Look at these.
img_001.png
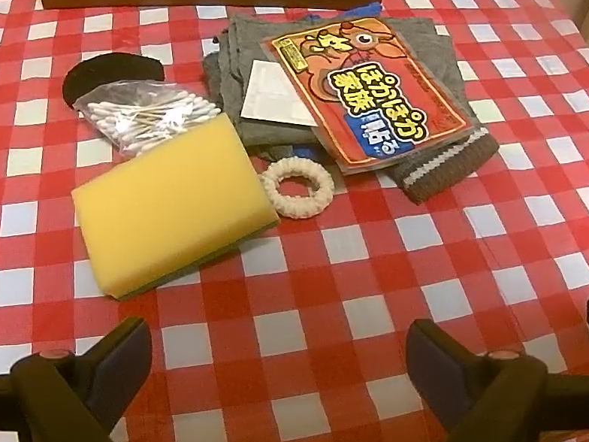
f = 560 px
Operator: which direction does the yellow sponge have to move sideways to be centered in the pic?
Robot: right
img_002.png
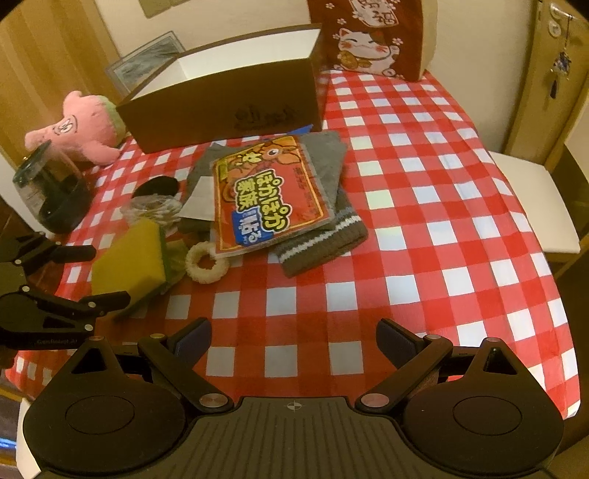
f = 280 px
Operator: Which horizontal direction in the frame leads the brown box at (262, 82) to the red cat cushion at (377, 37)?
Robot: right
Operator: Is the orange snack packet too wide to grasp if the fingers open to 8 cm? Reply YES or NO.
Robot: YES
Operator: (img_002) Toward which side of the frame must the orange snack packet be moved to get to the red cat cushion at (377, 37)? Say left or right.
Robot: right
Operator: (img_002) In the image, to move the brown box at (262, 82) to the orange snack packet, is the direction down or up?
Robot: down
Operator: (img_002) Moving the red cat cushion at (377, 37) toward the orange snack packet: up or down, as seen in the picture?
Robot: down
